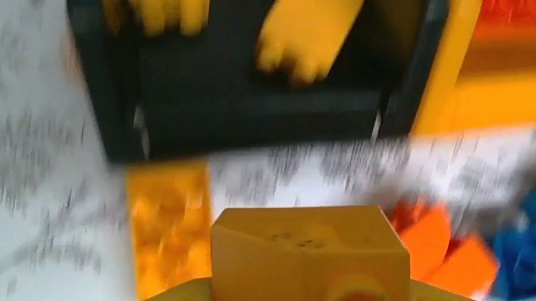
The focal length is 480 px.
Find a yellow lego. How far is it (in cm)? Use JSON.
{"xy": [310, 20], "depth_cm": 19.6}
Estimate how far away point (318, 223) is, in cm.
8.6
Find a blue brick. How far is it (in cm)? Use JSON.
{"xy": [530, 274], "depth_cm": 21.3}
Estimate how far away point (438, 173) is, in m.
0.234
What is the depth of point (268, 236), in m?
0.078
